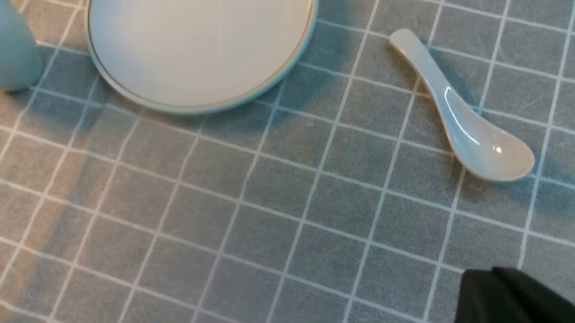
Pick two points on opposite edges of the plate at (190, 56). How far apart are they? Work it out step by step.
True span ≈ 16.1 cm
Opposite edges: (91, 57), (299, 57)
Span in the image = 299 - 91 = 208 px
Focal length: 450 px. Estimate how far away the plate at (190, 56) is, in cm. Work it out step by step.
Distance from the camera = focal length · true span / span in the image = 450 · 16.1 / 208 = 34.8 cm
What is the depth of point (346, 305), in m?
0.299
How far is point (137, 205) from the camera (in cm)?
32.9
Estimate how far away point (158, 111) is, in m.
0.347
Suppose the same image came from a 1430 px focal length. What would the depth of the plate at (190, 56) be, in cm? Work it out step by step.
Distance from the camera = focal length · true span / span in the image = 1430 · 16.1 / 208 = 110.7 cm
